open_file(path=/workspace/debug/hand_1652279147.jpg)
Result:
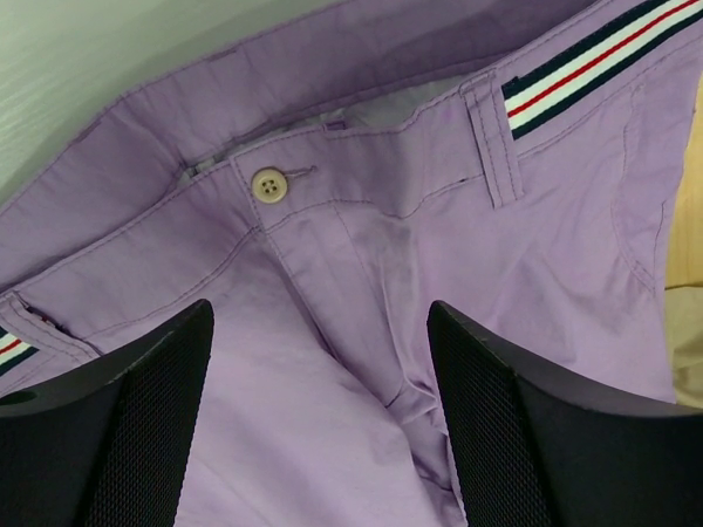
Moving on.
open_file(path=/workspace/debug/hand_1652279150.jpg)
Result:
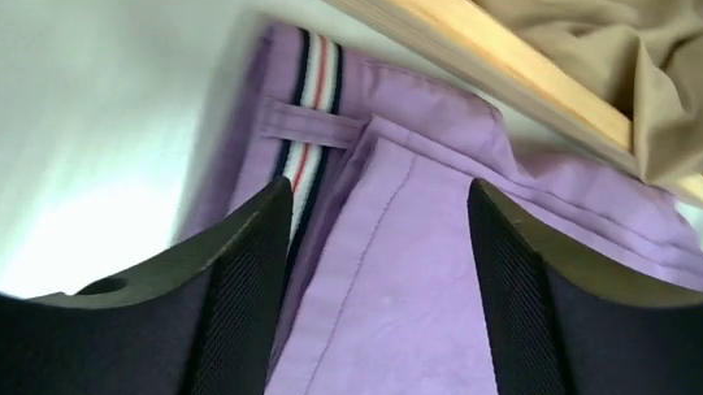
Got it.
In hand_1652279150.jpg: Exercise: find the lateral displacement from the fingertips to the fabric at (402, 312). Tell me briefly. Probably 9 millimetres to the right.
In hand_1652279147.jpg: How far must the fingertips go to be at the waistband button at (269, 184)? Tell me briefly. Estimated at 71 millimetres.
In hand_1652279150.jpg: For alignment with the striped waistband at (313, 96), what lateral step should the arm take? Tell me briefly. 23 millimetres to the left to line up with the striped waistband at (313, 96).
